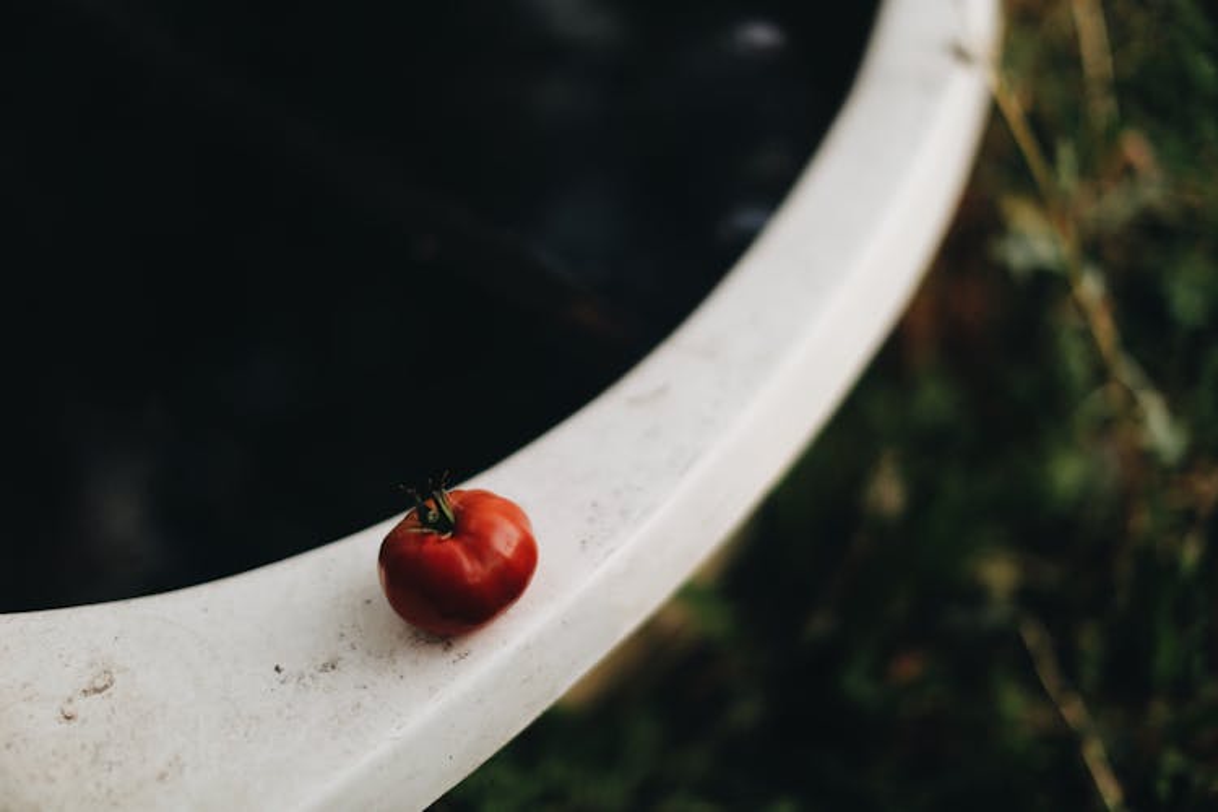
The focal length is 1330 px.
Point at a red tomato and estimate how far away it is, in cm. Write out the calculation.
Pixel: (457, 561)
Edge pixels: (385, 596), (528, 522)
Span in the image = √((528 - 385)² + (596 - 522)²) = 161 px
True span ≈ 6.3 cm
Depth = focal length · true span / span in the image = 1330 · 6.3 / 161 = 52.0 cm
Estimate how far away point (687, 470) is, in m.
0.593
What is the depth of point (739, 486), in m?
0.621
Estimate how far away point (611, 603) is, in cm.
57.3
